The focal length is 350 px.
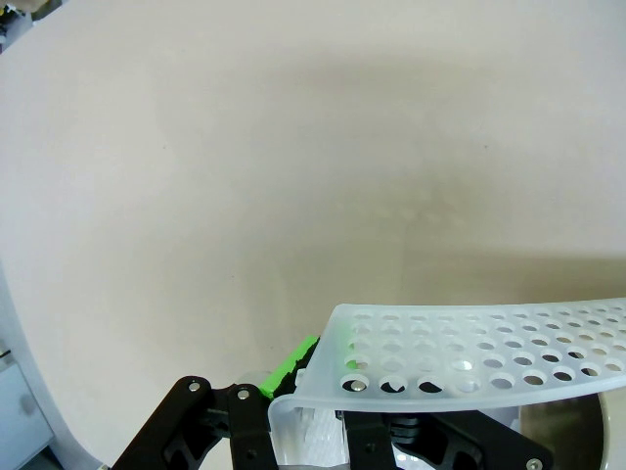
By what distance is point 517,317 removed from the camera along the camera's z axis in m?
0.130

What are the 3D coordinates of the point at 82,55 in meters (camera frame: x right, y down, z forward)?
(-0.173, -0.138, 0.200)

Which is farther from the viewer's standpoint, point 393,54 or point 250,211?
point 250,211

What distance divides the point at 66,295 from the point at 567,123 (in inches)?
15.97

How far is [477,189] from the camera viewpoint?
15.4 cm

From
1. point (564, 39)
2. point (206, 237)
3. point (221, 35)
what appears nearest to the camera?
point (564, 39)

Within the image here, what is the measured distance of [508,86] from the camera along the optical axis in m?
0.135

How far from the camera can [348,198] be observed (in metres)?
0.175

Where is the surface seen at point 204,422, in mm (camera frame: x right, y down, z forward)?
(-33, 57, 97)

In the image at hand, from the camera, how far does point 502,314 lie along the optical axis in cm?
13.3

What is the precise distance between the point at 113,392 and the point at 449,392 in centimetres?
34.5

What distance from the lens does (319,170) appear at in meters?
0.175

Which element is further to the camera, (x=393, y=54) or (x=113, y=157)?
(x=113, y=157)

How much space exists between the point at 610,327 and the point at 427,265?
0.096m

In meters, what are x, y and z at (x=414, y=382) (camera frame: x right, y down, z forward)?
(0.030, 0.042, 0.096)

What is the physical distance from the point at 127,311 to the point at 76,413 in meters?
0.272

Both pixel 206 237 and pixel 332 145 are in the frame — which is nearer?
pixel 332 145

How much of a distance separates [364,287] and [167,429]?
0.418 ft

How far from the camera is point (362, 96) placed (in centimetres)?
15.8

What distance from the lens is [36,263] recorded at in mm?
290

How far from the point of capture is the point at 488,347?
0.371ft

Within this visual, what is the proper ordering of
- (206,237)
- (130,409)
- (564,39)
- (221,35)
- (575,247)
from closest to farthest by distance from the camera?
(564,39) < (575,247) < (221,35) < (206,237) < (130,409)

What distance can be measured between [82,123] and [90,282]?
5.24 inches
